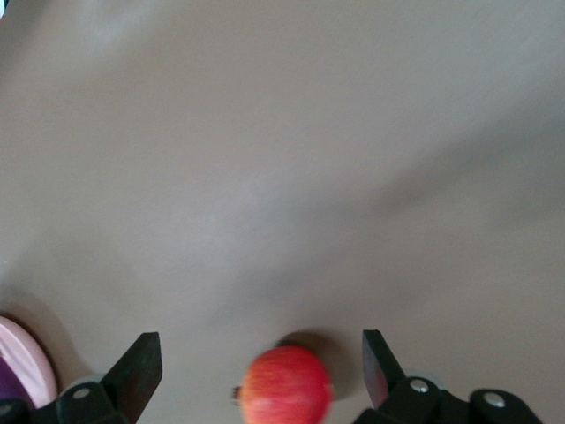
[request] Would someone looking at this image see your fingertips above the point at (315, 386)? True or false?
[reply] True.
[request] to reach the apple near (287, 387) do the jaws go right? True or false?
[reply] true
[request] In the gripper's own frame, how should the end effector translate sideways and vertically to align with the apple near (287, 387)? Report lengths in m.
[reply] Go 0.014 m right and 0.086 m down.
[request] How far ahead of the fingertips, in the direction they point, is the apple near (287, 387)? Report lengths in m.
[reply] 0.090 m along the approach axis.
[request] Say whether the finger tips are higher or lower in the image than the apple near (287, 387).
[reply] The finger tips are higher in the image.
